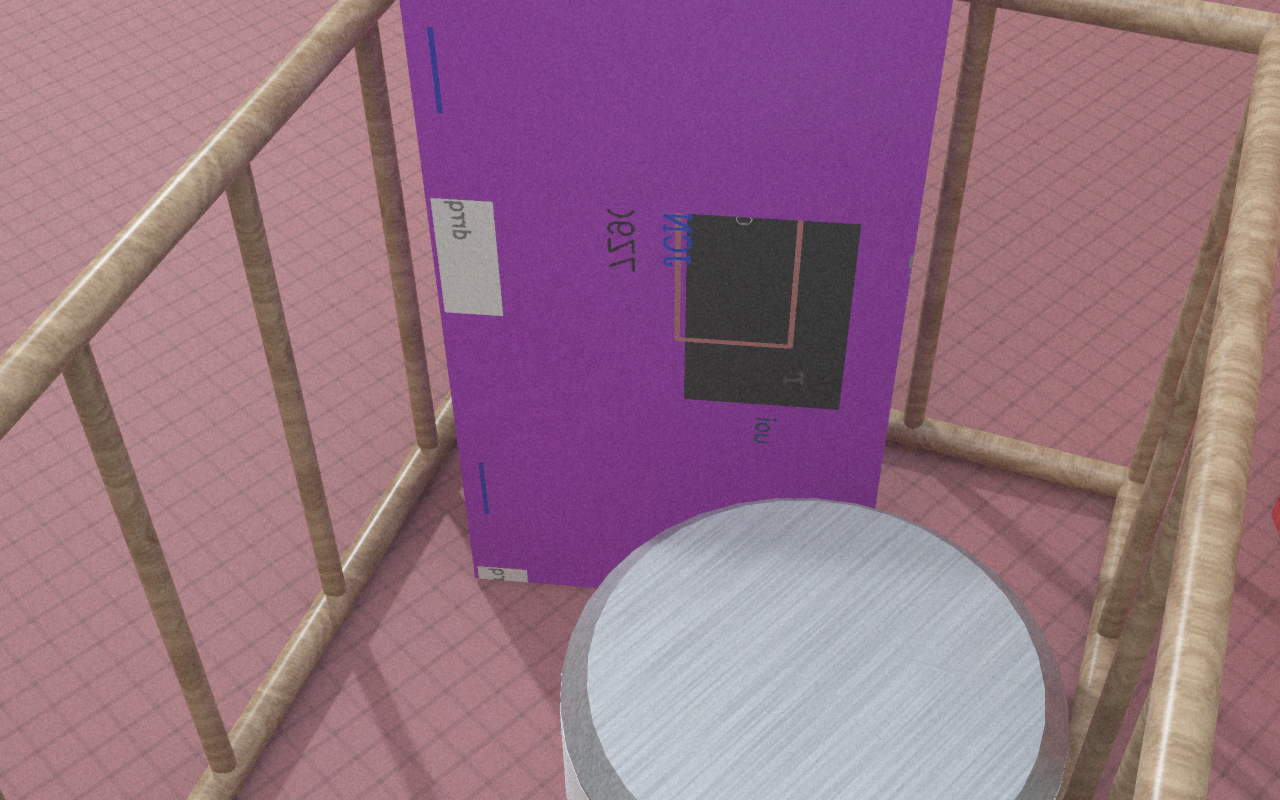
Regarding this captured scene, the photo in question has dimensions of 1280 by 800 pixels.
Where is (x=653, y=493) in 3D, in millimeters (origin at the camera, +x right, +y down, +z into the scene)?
(3, 21, 349)

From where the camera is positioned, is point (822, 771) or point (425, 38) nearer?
point (822, 771)

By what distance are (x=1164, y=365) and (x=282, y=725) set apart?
216 mm

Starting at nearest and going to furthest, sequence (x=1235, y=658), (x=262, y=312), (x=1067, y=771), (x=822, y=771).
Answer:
(x=822, y=771)
(x=262, y=312)
(x=1067, y=771)
(x=1235, y=658)

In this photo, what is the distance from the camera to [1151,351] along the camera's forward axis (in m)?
0.433

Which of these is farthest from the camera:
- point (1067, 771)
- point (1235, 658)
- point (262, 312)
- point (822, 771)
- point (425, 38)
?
point (1235, 658)

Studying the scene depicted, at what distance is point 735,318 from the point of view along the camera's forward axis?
0.309 m

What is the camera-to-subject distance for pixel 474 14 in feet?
0.872

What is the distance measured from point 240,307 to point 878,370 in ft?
0.692

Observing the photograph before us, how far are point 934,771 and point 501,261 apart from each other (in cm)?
13.7

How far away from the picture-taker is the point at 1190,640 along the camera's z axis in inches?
7.70

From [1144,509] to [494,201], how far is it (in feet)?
0.483

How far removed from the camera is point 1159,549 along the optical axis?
0.260 meters

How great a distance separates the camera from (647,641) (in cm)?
23.1

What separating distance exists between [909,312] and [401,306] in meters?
0.156

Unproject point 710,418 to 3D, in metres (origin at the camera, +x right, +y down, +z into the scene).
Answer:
(0.015, 0.004, 0.330)

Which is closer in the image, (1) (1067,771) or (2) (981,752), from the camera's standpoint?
(2) (981,752)

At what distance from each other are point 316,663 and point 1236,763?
0.673ft

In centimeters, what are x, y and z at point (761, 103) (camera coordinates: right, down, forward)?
(2.1, -5.2, 27.2)

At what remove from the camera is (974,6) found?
0.315 m

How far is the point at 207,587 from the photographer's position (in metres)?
0.377

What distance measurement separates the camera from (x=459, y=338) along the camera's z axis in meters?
0.321
